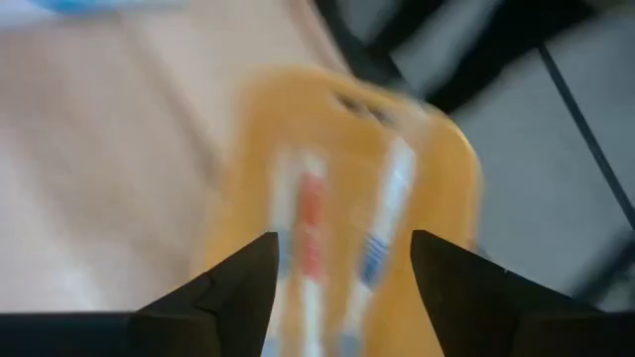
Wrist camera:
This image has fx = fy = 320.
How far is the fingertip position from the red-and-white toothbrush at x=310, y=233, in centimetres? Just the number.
11.7
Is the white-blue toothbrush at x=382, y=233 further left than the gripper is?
no
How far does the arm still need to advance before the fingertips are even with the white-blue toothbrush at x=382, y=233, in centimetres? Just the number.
9.2
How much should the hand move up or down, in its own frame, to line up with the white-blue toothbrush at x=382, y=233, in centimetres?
down 4.9
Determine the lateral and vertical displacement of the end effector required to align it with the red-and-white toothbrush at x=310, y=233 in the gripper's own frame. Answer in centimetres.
left 1.7, down 5.5
